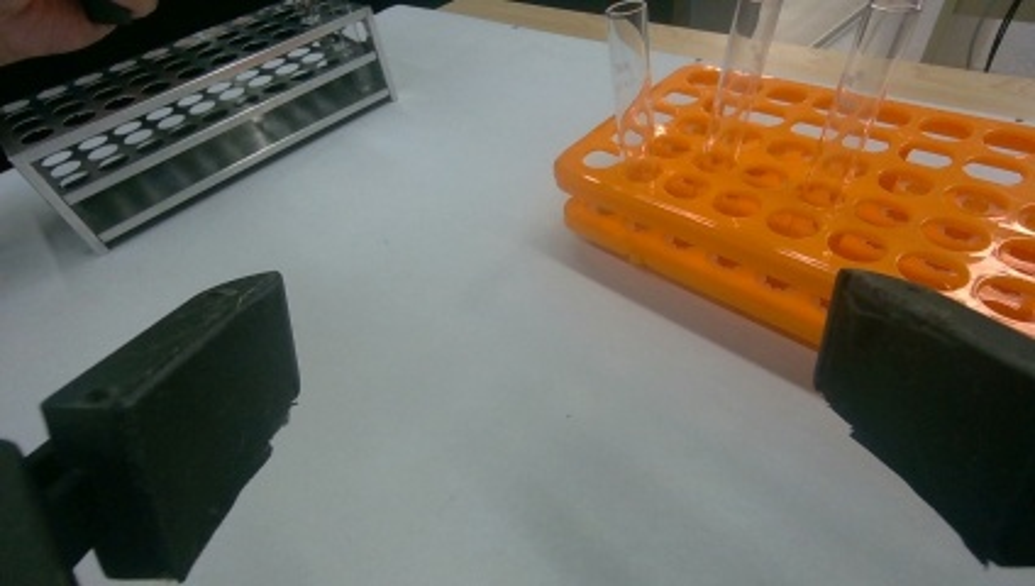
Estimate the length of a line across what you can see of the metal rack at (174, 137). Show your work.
Physical span ≈ 24.1 cm
Edge pixels: (35, 185), (382, 55)
Apparent span = √((382 − 35)² + (185 − 55)²) = 371 px
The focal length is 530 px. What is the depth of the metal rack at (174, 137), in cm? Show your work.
Depth = focal length × physical span / apparent span = 530 × 24.1 / 371 = 34.4 cm
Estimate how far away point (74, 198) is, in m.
0.32
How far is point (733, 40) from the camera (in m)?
0.20
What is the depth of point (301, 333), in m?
0.26
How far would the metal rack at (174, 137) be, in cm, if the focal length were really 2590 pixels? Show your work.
Depth = focal length × physical span / apparent span = 2590 × 24.1 / 371 = 168.2 cm
